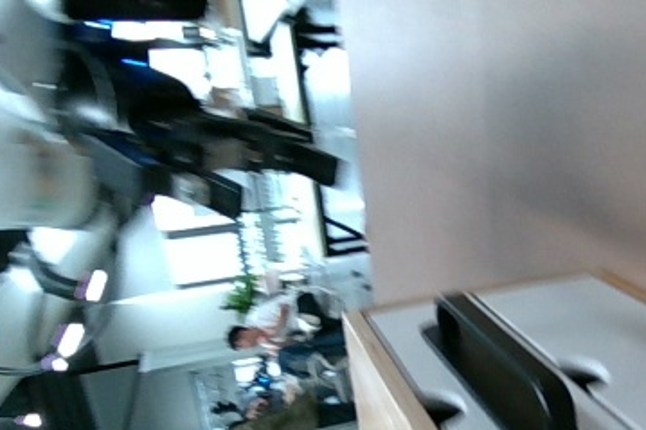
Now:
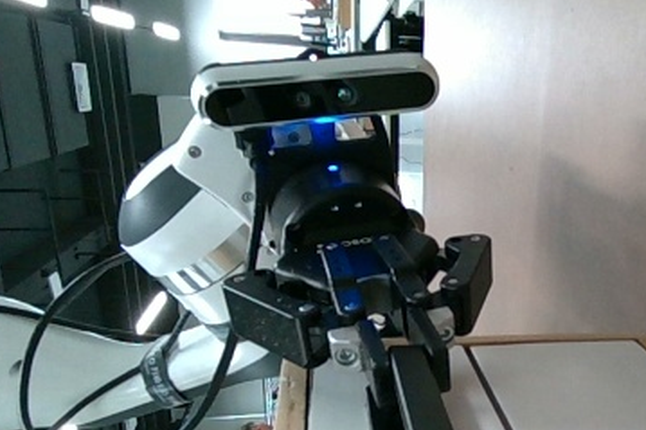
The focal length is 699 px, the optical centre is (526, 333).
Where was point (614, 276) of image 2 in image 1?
[563, 230]
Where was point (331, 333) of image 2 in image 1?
moved
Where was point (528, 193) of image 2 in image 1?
[475, 174]
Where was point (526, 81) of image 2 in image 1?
[460, 82]
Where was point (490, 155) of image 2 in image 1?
[431, 146]
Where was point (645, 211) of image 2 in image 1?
[582, 178]
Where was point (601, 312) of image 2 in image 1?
[557, 260]
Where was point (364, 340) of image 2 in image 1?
moved
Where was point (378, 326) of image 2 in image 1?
moved
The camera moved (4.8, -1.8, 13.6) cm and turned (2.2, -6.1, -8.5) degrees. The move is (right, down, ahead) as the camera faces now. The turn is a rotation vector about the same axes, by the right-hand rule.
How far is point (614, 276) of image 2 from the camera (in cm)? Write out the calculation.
Match in image 1: (563, 230)
Lens distortion: small
Corrected for the turn = (563, 230) rotated by (-2.2, 6.1, 8.5) degrees = (651, 268)
Parallax in x = 651 - 614 = 37 px
Pixels from centre = 651 - 526 = 125 px
Depth = (focal length * move right - pixels from centre * move ahead) / parallax = (699 * 4.8 - 125 * 13.6) / 37 = (3355.2 - 1700) / 37 = 1655.2 / 37 = 44.7 cm
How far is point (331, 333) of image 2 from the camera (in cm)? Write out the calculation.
Match in image 1: it moved, so can't triangulate
Estimated depth ~ 29.0 cm
